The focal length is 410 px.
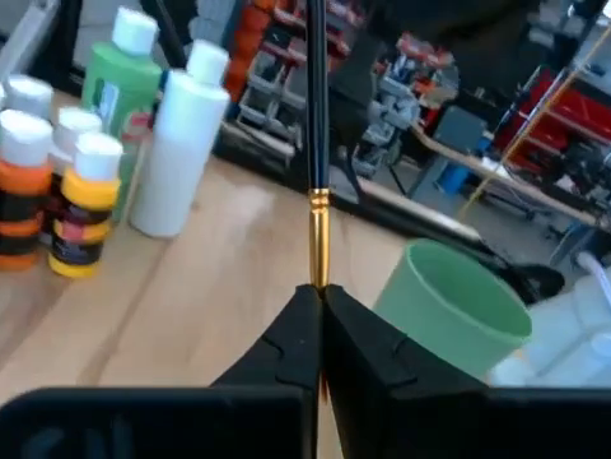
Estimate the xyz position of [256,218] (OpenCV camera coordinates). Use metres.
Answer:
(-0.056, -0.012, 0.471)

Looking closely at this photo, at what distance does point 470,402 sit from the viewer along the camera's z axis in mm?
39

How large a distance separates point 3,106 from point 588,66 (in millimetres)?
5220

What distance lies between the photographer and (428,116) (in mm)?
2102

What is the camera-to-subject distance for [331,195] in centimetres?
58.4

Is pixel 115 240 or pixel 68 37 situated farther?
pixel 68 37

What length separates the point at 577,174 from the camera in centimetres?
248.9

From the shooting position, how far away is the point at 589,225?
2314 millimetres

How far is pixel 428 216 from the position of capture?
28.23 inches

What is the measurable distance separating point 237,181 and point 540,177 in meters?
2.49

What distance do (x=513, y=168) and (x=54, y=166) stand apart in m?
2.54

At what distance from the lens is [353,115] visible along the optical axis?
535mm

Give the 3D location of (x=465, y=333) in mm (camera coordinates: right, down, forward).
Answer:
(84, 55, 224)

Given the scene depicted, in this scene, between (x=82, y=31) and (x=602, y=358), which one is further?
(x=82, y=31)

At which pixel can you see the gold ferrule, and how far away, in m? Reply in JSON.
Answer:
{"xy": [318, 249], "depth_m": 0.110}

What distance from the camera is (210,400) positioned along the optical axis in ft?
0.11

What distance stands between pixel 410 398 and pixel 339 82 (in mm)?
510

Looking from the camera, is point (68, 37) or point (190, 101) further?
point (68, 37)

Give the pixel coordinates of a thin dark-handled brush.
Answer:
[316,140]
